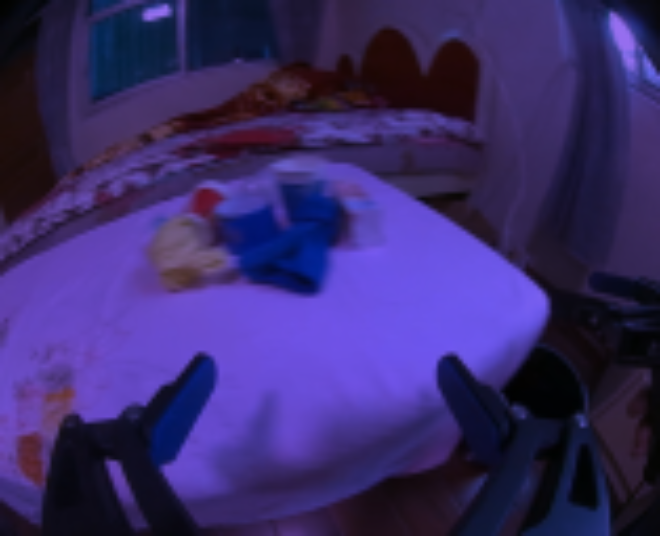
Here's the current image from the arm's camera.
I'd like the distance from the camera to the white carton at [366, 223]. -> approximately 0.280 m
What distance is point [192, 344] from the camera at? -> approximately 0.198 m
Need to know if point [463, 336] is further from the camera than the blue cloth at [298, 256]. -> no
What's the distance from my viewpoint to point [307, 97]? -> approximately 1.224 m
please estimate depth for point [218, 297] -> approximately 0.244 m
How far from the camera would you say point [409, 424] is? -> approximately 0.149 m
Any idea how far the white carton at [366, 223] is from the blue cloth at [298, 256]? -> approximately 0.085 m
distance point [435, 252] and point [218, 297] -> approximately 0.244 m
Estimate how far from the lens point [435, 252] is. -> approximately 0.293 m
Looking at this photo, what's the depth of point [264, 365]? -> approximately 0.184 m
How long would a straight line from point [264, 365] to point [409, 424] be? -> approximately 0.115 m
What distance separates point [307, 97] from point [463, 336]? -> approximately 1.449 m
